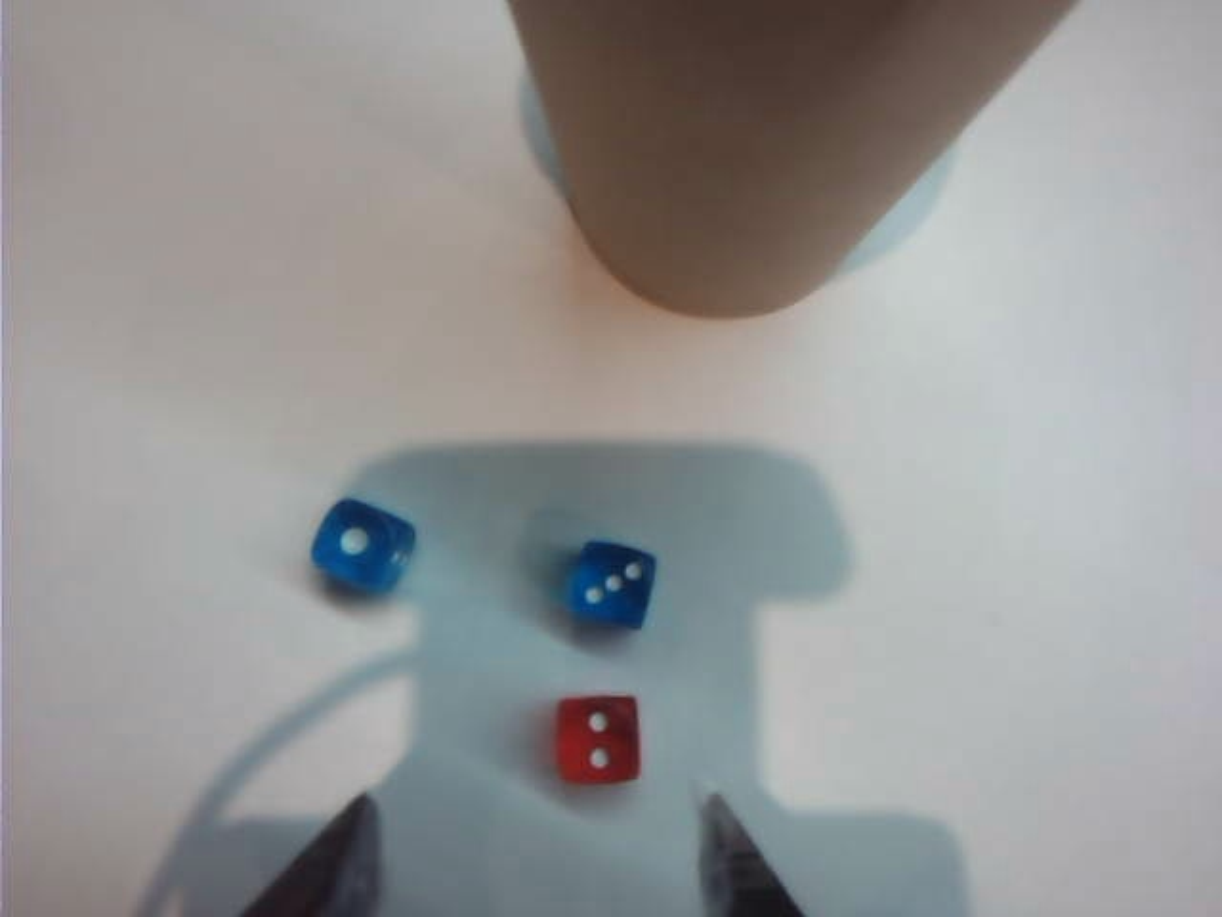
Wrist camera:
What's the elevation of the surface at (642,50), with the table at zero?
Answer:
73mm
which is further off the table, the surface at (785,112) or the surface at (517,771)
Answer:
the surface at (785,112)
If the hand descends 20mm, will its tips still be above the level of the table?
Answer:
yes
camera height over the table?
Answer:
142mm
